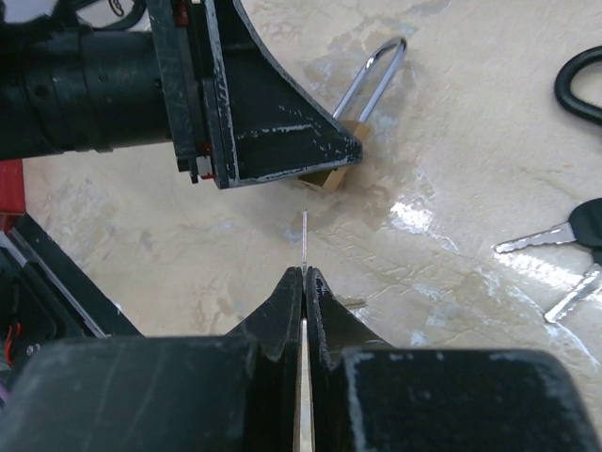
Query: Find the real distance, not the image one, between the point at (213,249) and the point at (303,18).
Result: My estimate is 21.1 centimeters.
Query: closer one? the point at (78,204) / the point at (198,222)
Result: It looks like the point at (198,222) is nearer.
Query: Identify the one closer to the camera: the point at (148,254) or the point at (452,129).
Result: The point at (452,129), I think.
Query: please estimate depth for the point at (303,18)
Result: I'd say 31.5 centimeters.
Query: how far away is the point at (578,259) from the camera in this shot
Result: That's 18.5 centimeters.
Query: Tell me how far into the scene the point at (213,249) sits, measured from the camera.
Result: It's 30.6 centimeters away.
